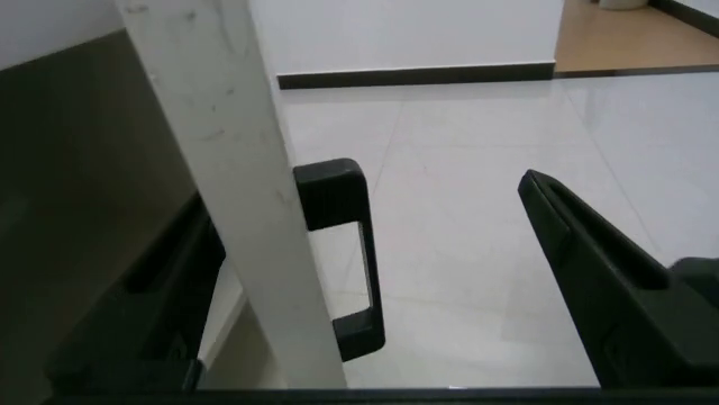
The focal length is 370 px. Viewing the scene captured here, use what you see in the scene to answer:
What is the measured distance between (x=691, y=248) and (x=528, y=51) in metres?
1.017

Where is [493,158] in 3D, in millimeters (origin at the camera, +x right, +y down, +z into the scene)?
(444, -156, 1193)

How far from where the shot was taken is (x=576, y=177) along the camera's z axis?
108.3 cm

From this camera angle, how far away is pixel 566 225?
96 mm

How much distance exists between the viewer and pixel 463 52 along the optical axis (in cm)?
154.5

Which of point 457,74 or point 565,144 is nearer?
point 565,144

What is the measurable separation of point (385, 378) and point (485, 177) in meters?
0.676

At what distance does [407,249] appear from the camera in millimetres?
897

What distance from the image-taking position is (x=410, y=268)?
2.787ft

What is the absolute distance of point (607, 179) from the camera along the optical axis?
41.40 inches

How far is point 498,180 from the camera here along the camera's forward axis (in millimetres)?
1090

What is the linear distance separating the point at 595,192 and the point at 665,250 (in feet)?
0.778

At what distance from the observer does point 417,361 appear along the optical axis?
696 millimetres

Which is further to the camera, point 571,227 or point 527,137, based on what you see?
point 527,137

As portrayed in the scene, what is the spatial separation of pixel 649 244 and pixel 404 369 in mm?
654

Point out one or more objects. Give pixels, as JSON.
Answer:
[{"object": "handle", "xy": [336, 259]}, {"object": "door", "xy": [243, 203]}]

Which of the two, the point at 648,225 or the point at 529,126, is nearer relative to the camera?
the point at 648,225

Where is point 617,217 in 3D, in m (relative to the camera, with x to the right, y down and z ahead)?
(0.667, 0.030, 0.930)
